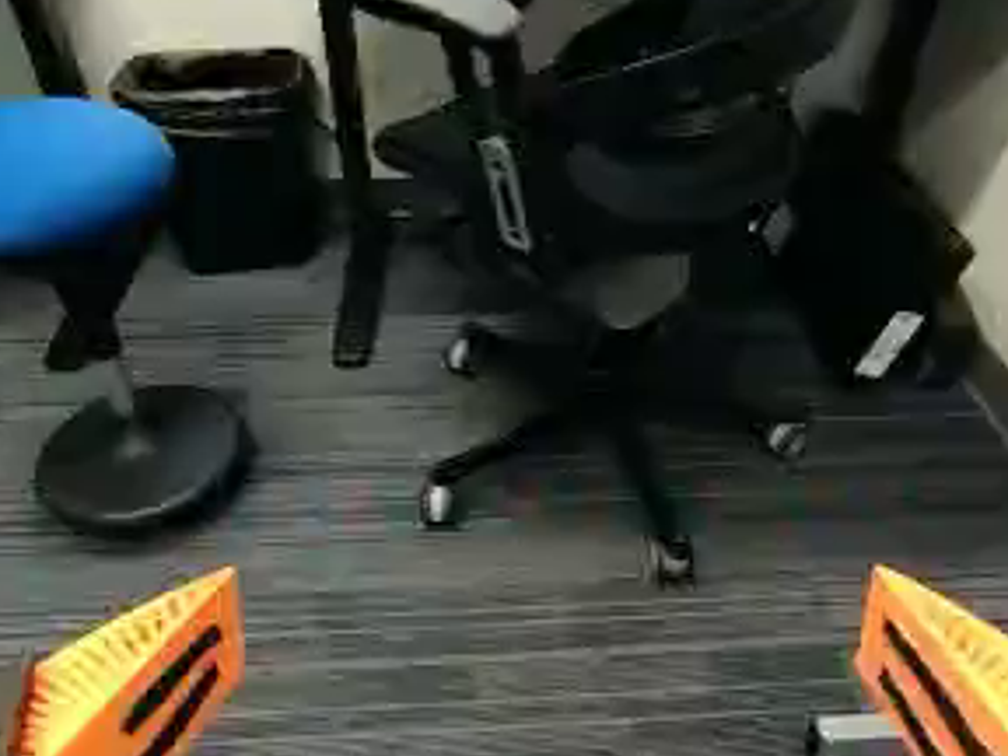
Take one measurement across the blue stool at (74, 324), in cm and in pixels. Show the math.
True size ≈ 58.1 cm
Edge pixels: (0, 103), (142, 528)
Size in the image = √((142 − 0)² + (528 − 103)²) = 448 px
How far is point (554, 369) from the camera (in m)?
1.571
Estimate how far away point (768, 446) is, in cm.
141.6
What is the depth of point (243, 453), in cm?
140.3
